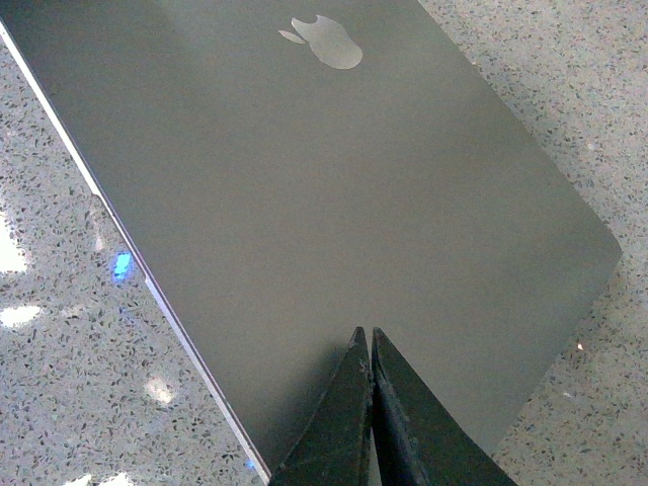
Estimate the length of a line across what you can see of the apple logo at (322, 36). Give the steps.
Physical size ≈ 2.9 cm
Endpoints: (294, 18), (359, 61)
Size in the image = √((359 − 294)² + (61 − 18)²) = 78 px
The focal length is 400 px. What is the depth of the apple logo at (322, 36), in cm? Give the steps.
Depth = focal length × physical size ÷ size in the image = 400 × 2.9 ÷ 78 = 14.9 cm
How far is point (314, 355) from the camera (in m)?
0.102
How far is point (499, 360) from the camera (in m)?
0.131
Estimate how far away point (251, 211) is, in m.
0.110
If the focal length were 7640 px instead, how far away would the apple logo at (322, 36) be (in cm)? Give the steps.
Depth = focal length × physical size ÷ size in the image = 7640 × 2.9 ÷ 78 = 284.1 cm
